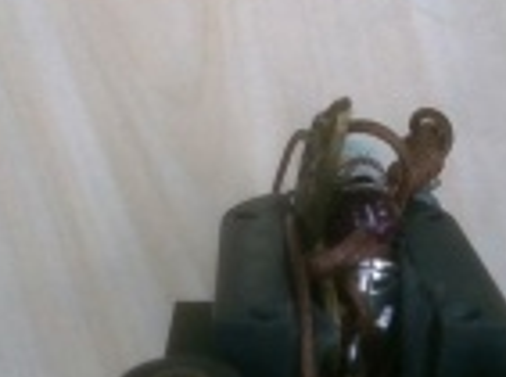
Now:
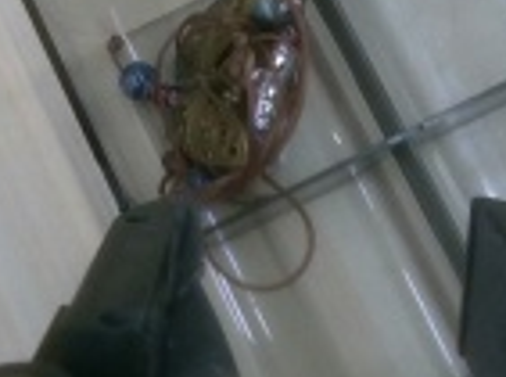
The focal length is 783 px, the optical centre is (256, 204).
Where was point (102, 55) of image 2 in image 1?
out of view
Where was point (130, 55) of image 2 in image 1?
out of view
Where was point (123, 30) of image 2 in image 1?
out of view
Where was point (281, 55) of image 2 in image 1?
out of view
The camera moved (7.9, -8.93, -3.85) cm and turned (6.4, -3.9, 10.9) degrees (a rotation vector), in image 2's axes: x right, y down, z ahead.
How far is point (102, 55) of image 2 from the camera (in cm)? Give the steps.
Match in image 1: out of view, so can't triangulate
Depth by eye ≈ 20.5 cm
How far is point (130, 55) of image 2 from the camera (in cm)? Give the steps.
Match in image 1: out of view, so can't triangulate
Depth by eye ≈ 20.1 cm
